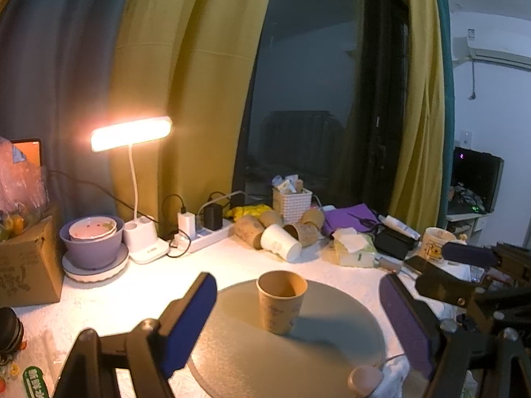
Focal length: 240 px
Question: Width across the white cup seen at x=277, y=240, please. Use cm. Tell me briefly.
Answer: It's about 5.8 centimeters across.

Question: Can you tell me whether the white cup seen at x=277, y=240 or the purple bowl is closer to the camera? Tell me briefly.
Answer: That would be the purple bowl.

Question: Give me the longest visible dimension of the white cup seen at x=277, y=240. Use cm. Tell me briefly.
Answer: close to 9.9 centimeters

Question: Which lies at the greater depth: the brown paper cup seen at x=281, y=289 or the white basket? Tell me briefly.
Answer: The white basket, by depth.

